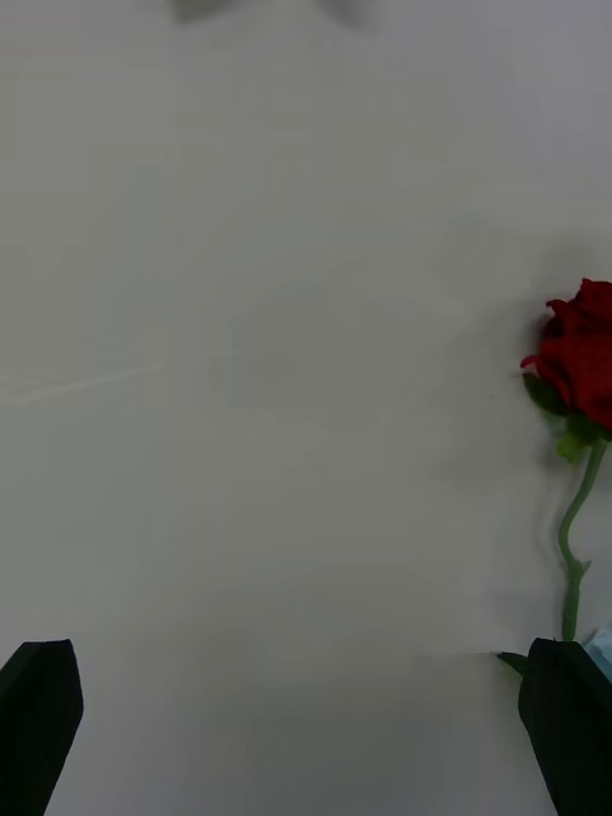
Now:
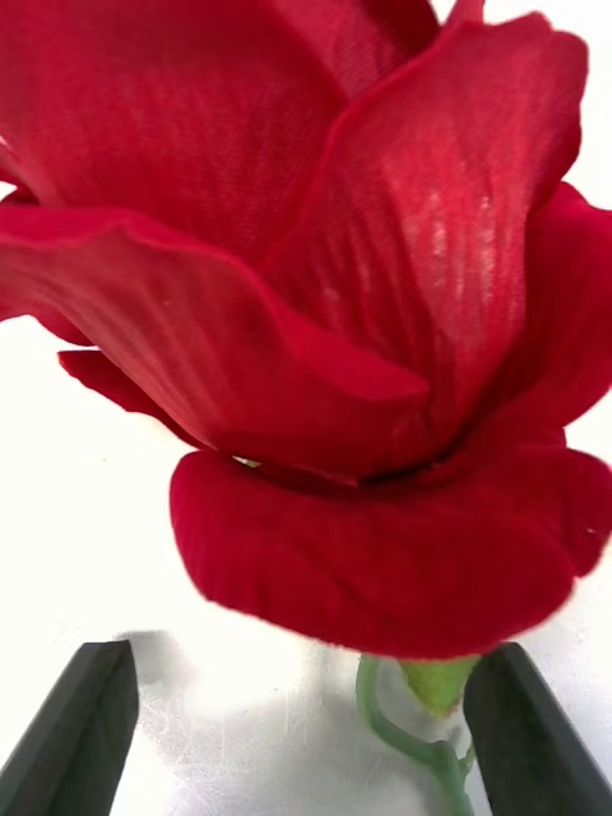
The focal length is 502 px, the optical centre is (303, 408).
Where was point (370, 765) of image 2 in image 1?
[545, 567]
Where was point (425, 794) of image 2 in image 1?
[560, 588]
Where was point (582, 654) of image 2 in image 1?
out of view
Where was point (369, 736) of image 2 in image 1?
[549, 553]
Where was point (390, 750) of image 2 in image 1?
[554, 562]
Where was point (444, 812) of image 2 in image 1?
[565, 598]
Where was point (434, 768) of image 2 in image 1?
[568, 576]
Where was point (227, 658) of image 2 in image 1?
[510, 499]
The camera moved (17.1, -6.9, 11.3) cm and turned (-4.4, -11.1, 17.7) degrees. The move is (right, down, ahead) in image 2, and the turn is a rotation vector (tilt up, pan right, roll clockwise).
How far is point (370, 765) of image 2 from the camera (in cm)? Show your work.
Same point in image 1: (545, 567)
Lens distortion: too large to triangulate
Estimated depth ≈ 11.4 cm
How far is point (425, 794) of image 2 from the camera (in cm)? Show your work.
Same point in image 1: (560, 588)
Lens distortion: too large to triangulate
Estimated depth ≈ 11.6 cm
